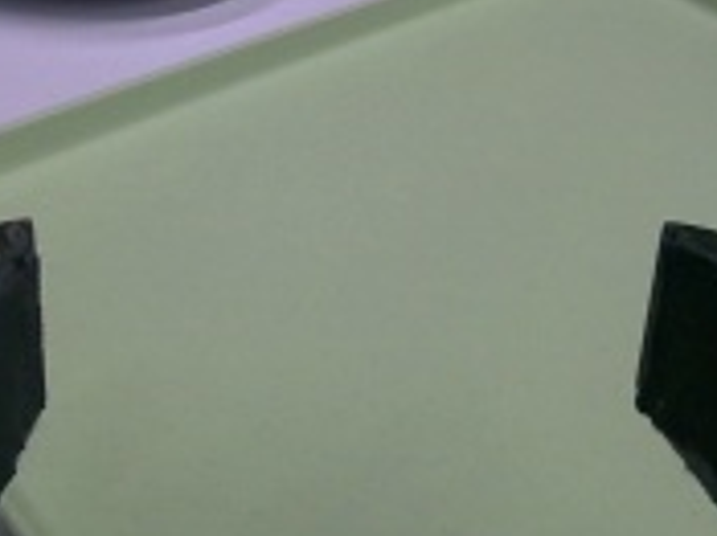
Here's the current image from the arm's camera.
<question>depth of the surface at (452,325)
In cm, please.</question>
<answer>24.5 centimetres</answer>
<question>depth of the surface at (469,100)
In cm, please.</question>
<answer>32.7 centimetres</answer>
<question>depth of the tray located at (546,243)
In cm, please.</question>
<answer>27.9 centimetres</answer>
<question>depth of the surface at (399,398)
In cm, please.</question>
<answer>22.4 centimetres</answer>
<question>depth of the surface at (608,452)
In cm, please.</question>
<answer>22.7 centimetres</answer>
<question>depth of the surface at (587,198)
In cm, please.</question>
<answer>30.0 centimetres</answer>
